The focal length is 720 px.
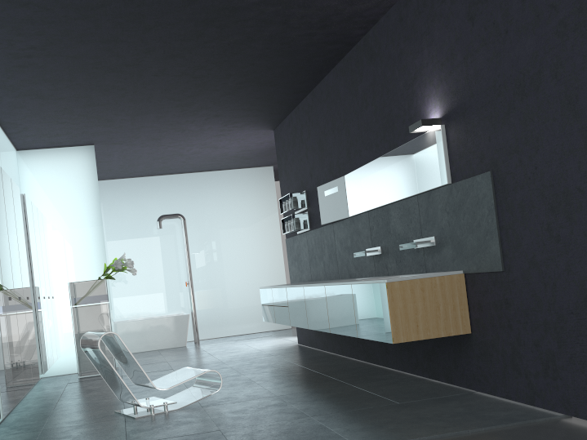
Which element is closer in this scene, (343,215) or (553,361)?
(553,361)

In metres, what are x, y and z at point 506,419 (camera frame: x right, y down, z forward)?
(1.55, 1.45, 5.28)

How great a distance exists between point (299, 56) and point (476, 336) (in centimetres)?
410

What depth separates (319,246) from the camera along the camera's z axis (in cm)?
1071

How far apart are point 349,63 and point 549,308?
451 centimetres

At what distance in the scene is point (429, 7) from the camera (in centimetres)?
672

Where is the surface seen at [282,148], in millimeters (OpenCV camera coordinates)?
(-200, -1204, 12432)

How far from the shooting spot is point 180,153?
13883 mm

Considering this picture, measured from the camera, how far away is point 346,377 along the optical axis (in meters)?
8.11

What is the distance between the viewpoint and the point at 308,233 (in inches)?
443

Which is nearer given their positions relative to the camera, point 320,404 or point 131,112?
point 320,404

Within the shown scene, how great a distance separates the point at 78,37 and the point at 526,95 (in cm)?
429

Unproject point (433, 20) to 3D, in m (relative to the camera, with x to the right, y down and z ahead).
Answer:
(1.24, -1.77, 6.68)

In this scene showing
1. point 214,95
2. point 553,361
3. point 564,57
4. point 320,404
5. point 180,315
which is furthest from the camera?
point 180,315

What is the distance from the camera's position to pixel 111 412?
735 centimetres

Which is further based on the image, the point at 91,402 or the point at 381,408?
the point at 91,402

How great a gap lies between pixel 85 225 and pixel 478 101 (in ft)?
25.6

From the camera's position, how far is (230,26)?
7.44 meters

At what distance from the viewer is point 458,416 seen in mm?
5522

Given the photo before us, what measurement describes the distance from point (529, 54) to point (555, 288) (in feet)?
5.46

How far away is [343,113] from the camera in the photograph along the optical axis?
9237 mm

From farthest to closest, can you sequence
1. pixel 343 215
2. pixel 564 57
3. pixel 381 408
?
pixel 343 215
pixel 381 408
pixel 564 57

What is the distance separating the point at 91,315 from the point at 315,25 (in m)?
5.88
